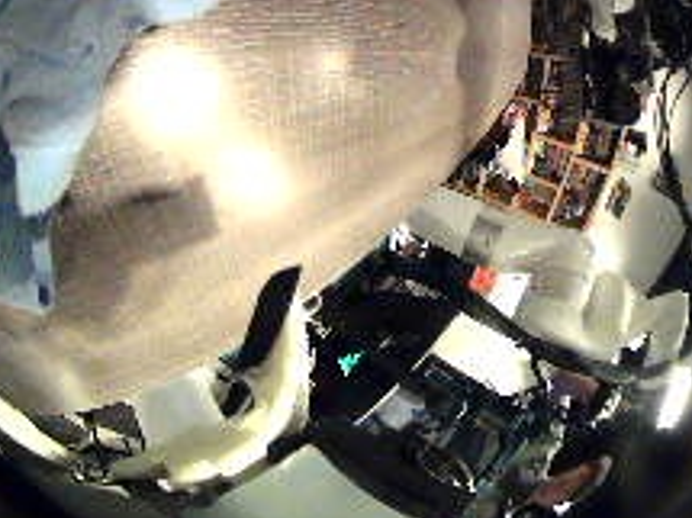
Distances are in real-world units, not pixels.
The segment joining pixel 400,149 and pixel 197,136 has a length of 137 millimeters.
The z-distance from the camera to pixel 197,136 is 67 millimeters.
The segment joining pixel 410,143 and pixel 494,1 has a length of 258 millimeters.
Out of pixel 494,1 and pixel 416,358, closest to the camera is pixel 494,1.
